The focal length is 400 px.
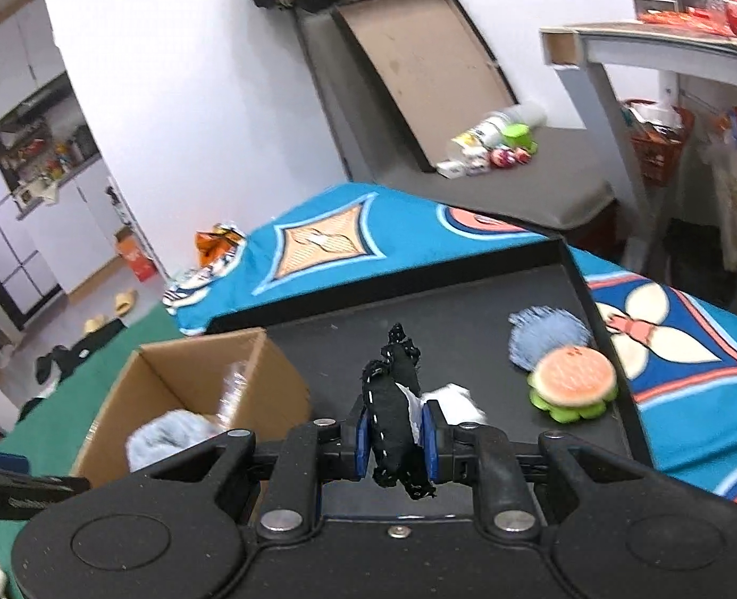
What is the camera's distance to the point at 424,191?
0.638 meters

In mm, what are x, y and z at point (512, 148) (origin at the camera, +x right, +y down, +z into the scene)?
(256, -276, 649)

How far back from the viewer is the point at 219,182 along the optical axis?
135.5 cm

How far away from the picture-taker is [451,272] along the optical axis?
354 millimetres

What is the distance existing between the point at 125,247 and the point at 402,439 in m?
2.035

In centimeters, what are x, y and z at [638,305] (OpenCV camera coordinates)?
(21.9, 0.3, 26.9)

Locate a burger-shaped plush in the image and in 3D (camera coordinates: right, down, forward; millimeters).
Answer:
[573, 379], at (126, 49, 219)

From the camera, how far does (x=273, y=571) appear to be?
0.045m

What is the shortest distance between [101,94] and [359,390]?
53.57 inches

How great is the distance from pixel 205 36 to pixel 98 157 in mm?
1301

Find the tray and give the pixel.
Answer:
(468, 326)

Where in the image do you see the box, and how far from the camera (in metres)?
(254, 379), 0.233 metres

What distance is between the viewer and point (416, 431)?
0.361 ft

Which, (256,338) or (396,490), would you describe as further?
(256,338)

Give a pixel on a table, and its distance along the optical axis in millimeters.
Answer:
(679, 49), 179 millimeters

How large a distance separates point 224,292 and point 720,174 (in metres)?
0.735

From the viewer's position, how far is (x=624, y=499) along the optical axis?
5.2cm

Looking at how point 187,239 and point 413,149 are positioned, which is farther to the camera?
point 187,239

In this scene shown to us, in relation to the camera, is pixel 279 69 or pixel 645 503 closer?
pixel 645 503

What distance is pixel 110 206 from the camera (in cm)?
198.5

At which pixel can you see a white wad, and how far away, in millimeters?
(456, 404), 242 millimeters

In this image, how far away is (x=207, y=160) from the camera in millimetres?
1300

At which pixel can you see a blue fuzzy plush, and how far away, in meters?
(544, 334), 0.266 meters
